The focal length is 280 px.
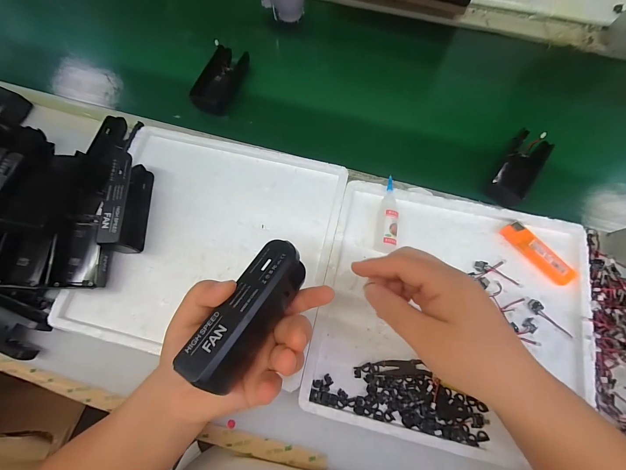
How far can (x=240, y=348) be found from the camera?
184 mm

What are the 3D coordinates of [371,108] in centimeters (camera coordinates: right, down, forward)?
(9.8, -21.3, 47.2)

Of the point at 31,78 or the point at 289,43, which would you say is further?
the point at 31,78

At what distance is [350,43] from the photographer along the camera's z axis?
0.45 meters

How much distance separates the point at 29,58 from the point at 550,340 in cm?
209.4

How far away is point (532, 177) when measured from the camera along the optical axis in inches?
13.69

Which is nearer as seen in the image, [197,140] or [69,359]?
[69,359]

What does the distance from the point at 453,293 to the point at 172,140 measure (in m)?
0.37

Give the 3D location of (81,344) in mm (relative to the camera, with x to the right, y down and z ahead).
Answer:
(-250, 118, 303)

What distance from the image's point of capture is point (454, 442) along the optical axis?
261mm

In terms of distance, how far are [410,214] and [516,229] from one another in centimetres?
11.5

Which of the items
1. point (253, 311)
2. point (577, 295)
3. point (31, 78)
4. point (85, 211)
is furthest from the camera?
point (31, 78)

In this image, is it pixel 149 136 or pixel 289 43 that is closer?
pixel 149 136

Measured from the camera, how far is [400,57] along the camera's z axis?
45.0 centimetres

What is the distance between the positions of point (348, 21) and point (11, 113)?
50.7cm

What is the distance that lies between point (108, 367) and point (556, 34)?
75.2 cm

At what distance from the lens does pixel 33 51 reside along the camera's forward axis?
1.35 m

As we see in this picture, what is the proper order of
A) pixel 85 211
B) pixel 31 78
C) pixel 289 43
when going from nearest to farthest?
pixel 85 211, pixel 289 43, pixel 31 78

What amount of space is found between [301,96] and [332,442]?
1.532 feet

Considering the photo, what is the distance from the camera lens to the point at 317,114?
0.47 m

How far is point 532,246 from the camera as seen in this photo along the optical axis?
1.007 ft

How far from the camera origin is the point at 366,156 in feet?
1.63

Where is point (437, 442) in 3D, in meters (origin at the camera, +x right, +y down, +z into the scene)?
(0.116, 0.192, 0.260)
